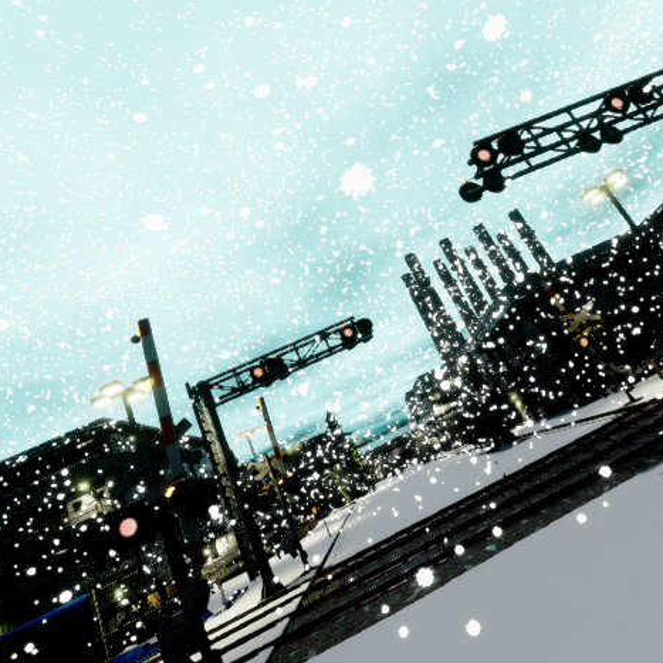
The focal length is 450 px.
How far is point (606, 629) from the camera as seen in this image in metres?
4.85

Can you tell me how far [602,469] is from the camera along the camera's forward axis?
205 inches

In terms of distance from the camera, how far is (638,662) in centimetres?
408

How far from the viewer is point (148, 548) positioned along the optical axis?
36.2 meters

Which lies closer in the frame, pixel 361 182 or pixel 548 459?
pixel 361 182

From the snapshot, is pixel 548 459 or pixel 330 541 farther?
pixel 330 541

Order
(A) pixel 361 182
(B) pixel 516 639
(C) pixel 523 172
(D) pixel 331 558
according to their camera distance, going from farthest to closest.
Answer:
(D) pixel 331 558 > (C) pixel 523 172 > (B) pixel 516 639 > (A) pixel 361 182

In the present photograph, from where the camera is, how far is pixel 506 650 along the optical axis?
557 cm

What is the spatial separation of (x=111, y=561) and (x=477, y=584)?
2994cm

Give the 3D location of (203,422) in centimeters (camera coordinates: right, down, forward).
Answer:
(-528, 381, 2015)

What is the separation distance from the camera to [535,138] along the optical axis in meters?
11.6

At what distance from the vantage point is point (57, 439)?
1475 inches

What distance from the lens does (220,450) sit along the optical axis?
19.4 m

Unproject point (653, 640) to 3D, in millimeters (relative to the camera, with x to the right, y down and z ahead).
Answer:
(3147, 3006, 4233)

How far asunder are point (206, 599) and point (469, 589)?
16.5ft

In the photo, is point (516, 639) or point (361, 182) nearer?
point (361, 182)

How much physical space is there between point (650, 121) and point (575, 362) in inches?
967

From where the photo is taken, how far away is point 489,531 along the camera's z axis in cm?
1057

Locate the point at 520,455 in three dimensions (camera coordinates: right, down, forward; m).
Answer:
(10.67, 6.89, 24.74)

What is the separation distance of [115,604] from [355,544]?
1725 cm

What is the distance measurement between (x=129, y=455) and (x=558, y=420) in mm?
28791

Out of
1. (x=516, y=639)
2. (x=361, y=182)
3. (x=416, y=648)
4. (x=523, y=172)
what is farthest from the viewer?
(x=523, y=172)

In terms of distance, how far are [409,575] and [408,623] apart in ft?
7.15
